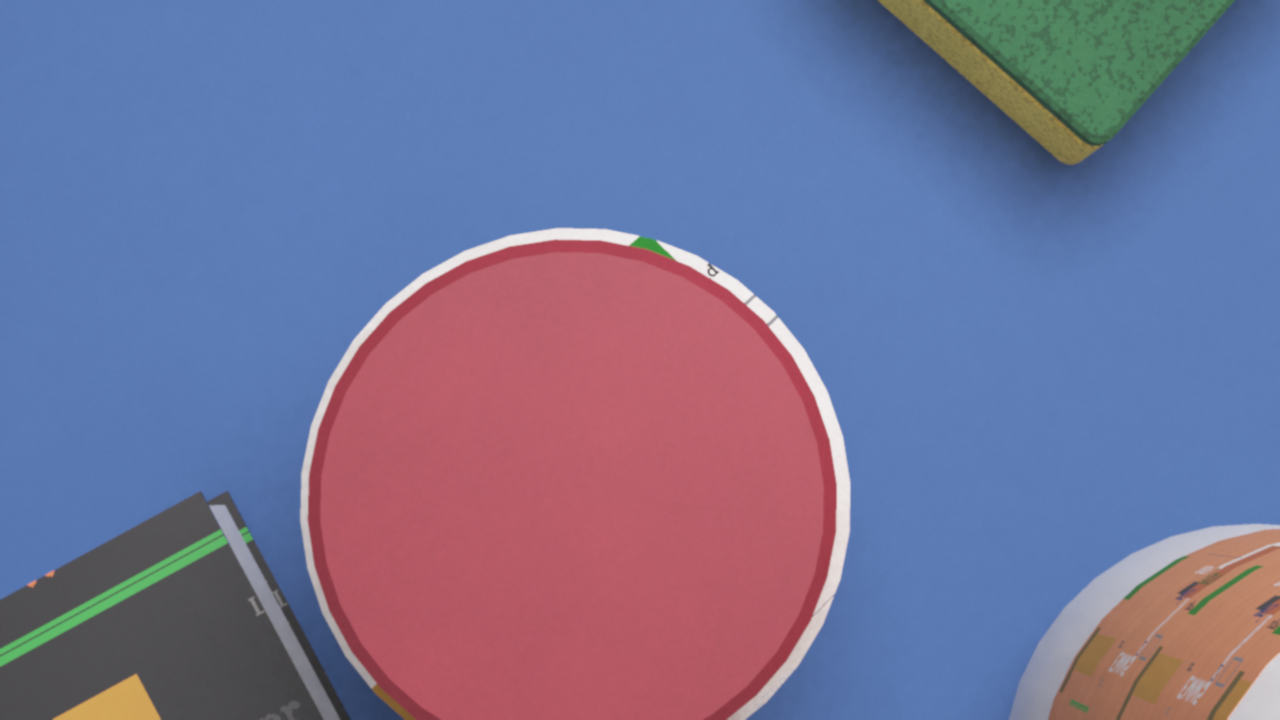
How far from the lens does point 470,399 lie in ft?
1.25

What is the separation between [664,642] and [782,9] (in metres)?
0.15

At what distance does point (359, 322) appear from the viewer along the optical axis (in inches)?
19.05

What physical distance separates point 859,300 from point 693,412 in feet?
0.36

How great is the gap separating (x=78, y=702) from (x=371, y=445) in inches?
3.92

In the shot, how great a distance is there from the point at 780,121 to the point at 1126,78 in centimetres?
6.5

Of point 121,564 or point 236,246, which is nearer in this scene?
point 121,564

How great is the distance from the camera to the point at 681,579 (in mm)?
379

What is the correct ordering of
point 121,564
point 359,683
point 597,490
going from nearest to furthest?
point 597,490 → point 121,564 → point 359,683

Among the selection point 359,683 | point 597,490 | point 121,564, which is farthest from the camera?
point 359,683

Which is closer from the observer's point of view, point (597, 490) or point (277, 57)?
point (597, 490)

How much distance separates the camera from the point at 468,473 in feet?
1.25

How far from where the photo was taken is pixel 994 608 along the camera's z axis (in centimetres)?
48.2

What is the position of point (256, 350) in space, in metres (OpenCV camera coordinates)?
(-0.068, -0.002, 0.484)

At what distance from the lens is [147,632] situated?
0.45 m

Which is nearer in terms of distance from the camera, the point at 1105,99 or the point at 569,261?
the point at 569,261

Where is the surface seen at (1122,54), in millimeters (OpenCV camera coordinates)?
(80, -51, 453)

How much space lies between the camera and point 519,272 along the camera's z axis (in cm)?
38.1

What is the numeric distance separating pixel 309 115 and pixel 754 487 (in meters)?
0.14

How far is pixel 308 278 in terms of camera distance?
1.588 feet

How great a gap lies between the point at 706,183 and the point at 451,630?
132 millimetres

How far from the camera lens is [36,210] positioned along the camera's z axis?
1.590ft

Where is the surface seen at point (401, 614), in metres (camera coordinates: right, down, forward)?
(-0.033, 0.035, 0.379)
